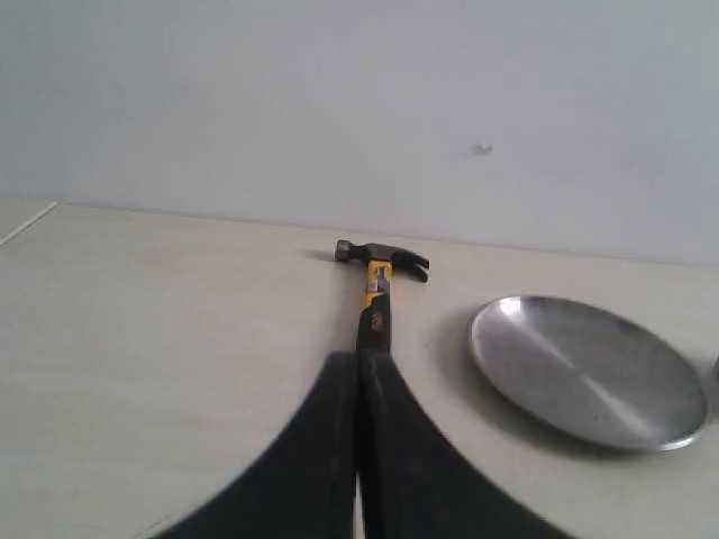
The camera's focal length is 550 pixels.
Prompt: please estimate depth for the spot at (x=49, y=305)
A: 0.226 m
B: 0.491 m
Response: B

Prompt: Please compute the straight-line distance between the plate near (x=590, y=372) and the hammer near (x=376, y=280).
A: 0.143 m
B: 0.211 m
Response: B

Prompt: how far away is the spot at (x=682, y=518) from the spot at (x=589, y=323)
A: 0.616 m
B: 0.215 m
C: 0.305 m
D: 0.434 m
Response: B

